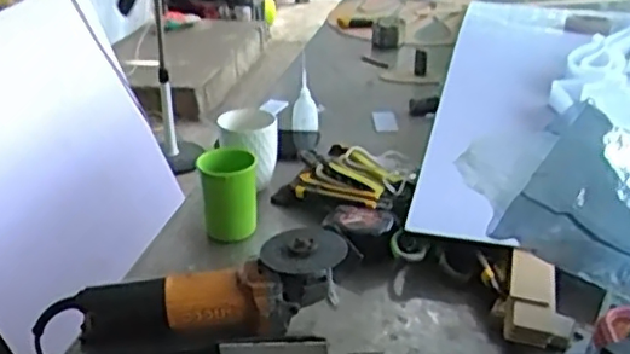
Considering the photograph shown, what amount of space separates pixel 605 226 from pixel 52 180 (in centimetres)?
135.8

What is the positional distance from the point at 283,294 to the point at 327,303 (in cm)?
8.8

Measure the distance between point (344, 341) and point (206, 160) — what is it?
29.4cm

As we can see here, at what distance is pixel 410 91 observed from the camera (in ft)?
4.452

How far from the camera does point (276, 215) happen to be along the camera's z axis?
99.5 centimetres

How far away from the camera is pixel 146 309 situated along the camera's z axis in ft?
2.388

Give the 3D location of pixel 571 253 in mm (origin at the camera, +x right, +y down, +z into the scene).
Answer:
(239, 71, 701)

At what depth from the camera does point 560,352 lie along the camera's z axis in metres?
0.744

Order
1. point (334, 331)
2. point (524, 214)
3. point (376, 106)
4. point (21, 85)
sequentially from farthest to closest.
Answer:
point (21, 85)
point (376, 106)
point (334, 331)
point (524, 214)

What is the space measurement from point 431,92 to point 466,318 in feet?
1.956

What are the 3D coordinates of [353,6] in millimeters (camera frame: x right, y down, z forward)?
(94, -420, 1788)

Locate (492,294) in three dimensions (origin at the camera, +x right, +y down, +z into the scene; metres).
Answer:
(0.188, 0.125, 0.790)

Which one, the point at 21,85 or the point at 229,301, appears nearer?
the point at 229,301

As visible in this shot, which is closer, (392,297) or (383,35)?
(392,297)

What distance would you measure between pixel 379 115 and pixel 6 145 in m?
0.855

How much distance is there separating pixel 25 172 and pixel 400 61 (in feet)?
2.880

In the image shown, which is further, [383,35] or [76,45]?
[76,45]

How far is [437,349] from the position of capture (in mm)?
746

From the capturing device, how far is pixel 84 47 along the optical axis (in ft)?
6.167

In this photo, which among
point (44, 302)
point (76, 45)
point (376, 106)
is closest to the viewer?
point (376, 106)

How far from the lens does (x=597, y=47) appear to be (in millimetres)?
1345

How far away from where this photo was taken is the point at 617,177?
25.59 inches

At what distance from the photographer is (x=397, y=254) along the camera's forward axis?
85.2 centimetres
